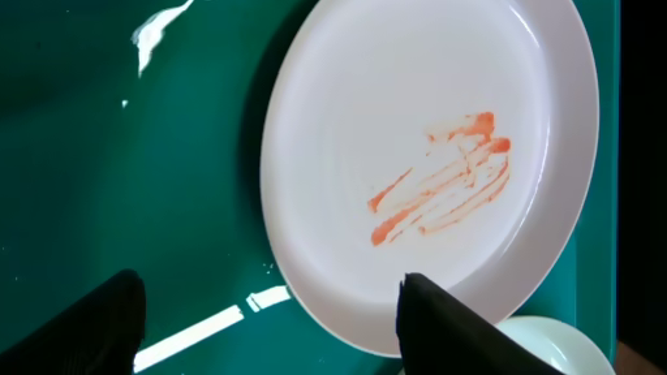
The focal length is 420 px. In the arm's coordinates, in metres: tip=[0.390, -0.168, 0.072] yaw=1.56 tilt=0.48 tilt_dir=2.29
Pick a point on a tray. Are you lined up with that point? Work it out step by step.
Tray: pixel (56, 168)
Spot straight below the gripper: (197, 201)
Offset right in the picture: about -0.049 m
Offset up in the picture: about 0.016 m
Picture right, in the arm's axes = (cos(yaw), sin(yaw)) = (cos(1.56), sin(1.56)) = (0.011, 1.000)
Picture up, in the arm's axes = (-sin(yaw), cos(yaw)) = (-1.000, 0.011)
Move = offset right * picture right + offset up * picture up = -0.049 * (0.011, 1.000) + 0.016 * (-1.000, 0.011) = (-0.017, -0.049) m
Target = tip + move = (0.390, -0.168) + (-0.017, -0.049) = (0.373, -0.217) m
Length of the move = sqrt((-0.017)^2 + (-0.049)^2) = 0.052 m
Lined up (within 0.02 m)? 0.052 >= 0.02, so no
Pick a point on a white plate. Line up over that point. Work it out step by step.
White plate: pixel (439, 77)
Spot straight below the gripper: (197, 201)
Offset right in the picture: about 0.112 m
Offset up in the picture: about 0.050 m
Picture right, in the arm's axes = (cos(yaw), sin(yaw)) = (cos(1.56), sin(1.56)) = (0.011, 1.000)
Picture up, in the arm's axes = (-sin(yaw), cos(yaw)) = (-1.000, 0.011)
Move = offset right * picture right + offset up * picture up = 0.112 * (0.011, 1.000) + 0.050 * (-1.000, 0.011) = (-0.049, 0.113) m
Target = tip + move = (0.390, -0.168) + (-0.049, 0.113) = (0.341, -0.055) m
Length of the move = sqrt((-0.049)^2 + 0.113^2) = 0.123 m
Lined up before moving (within 0.02 m)? 0.123 >= 0.02, so no
